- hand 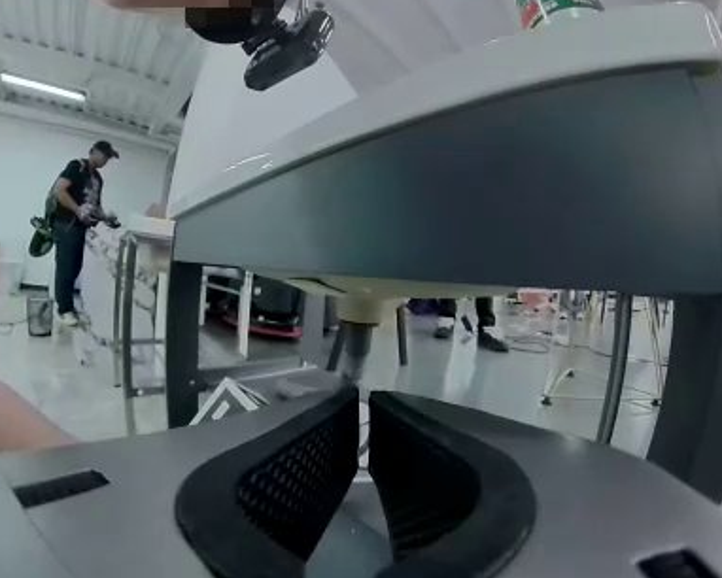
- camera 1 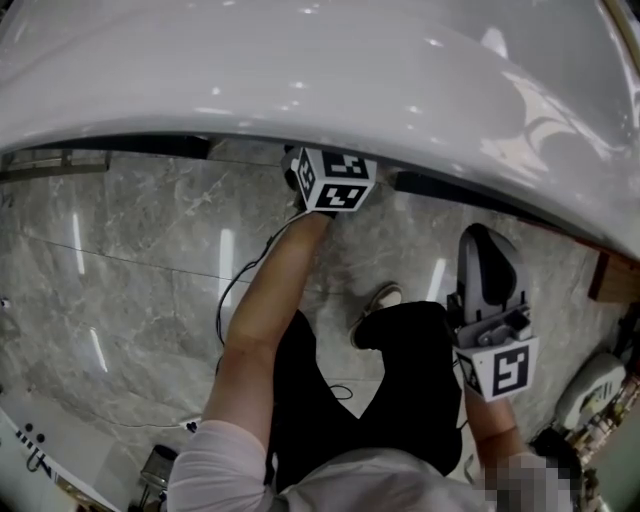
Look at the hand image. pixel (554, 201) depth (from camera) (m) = 0.084
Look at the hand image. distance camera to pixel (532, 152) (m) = 0.088
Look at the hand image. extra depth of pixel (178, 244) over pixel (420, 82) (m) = 0.329
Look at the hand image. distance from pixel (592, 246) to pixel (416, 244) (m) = 0.071
